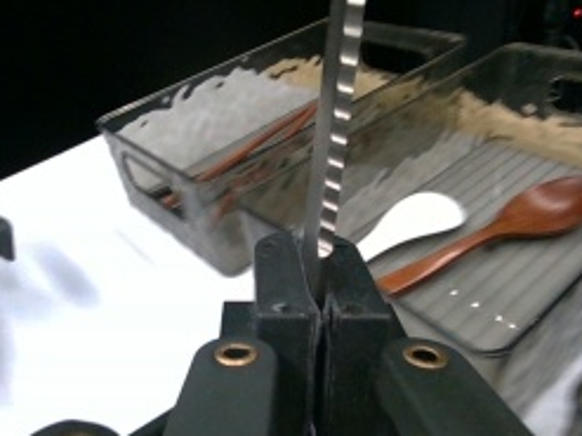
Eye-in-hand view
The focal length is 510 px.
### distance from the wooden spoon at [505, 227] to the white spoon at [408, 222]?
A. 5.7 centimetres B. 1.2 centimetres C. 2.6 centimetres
A. 5.7 centimetres

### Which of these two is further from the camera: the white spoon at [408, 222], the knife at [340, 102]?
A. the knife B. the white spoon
B. the white spoon

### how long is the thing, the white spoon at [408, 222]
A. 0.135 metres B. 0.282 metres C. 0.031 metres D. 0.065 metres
D. 0.065 metres

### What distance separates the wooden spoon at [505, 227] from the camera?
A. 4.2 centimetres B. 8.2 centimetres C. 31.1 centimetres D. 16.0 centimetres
C. 31.1 centimetres

